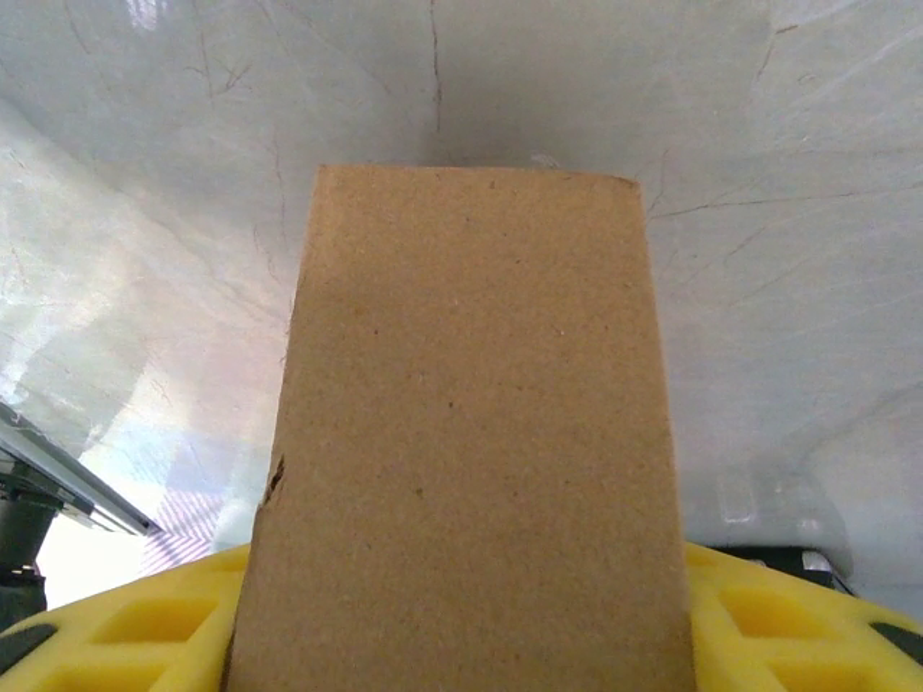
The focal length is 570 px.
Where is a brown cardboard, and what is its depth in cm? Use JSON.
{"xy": [469, 518], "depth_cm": 6.2}
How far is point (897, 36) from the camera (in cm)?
8.6
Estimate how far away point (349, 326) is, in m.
0.069
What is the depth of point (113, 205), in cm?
14.3
